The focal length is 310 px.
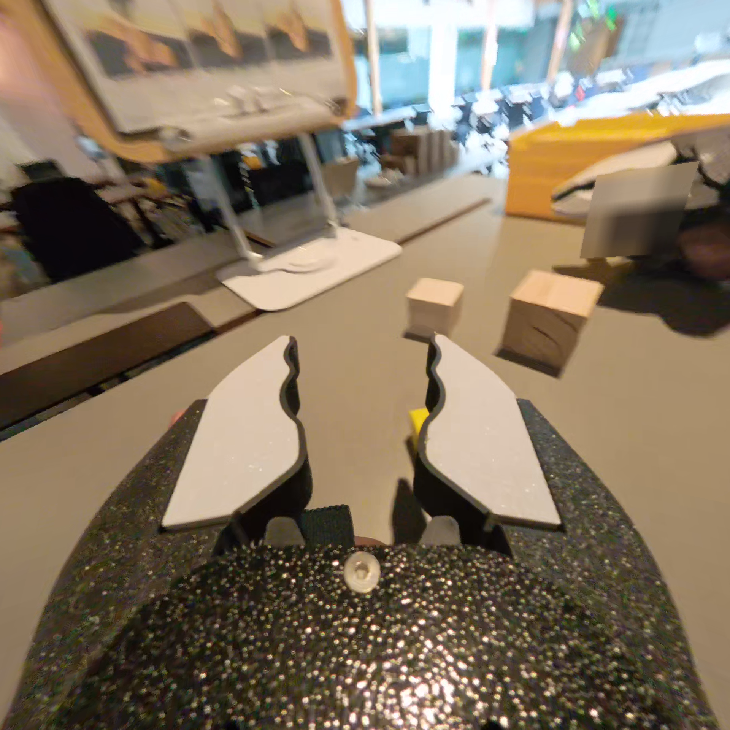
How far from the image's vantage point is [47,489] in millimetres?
204

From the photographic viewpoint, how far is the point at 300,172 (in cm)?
239.0

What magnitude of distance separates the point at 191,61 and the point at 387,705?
1.527ft

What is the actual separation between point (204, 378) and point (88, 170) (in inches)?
276.68

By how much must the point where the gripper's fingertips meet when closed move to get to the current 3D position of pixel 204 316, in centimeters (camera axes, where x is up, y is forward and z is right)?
(4.6, 21.0, -18.5)

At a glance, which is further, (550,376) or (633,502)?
(550,376)

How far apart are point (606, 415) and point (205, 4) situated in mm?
505

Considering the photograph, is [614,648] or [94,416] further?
[94,416]

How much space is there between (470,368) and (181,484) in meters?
0.090

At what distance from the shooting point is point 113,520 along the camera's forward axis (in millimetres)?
60

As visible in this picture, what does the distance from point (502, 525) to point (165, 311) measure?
42.3cm

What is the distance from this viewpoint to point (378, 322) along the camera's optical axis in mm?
312

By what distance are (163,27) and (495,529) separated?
0.462 meters

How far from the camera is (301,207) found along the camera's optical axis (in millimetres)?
2144

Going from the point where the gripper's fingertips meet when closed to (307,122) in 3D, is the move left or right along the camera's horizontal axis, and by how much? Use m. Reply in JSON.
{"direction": "left", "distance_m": 0.071}

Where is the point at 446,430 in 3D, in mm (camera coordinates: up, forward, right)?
(-18, 82, 22)

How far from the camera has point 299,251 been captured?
441 millimetres

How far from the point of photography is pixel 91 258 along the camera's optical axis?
1960 mm

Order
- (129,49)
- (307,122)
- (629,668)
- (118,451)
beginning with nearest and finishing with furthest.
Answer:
(629,668), (118,451), (129,49), (307,122)

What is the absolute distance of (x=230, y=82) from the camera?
327 millimetres

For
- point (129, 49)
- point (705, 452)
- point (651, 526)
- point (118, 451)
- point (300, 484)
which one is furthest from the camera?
point (129, 49)

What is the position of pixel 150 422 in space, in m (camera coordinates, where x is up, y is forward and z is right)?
(-0.045, 0.240, -0.168)

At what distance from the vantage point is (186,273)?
5.262 ft

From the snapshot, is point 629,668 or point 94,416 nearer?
point 629,668

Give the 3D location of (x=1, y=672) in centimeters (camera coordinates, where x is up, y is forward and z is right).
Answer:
(-13.7, 13.7, -16.2)

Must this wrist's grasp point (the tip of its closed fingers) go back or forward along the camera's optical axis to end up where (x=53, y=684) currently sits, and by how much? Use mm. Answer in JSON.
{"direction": "back", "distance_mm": 102}

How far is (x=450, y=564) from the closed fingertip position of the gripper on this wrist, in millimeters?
103
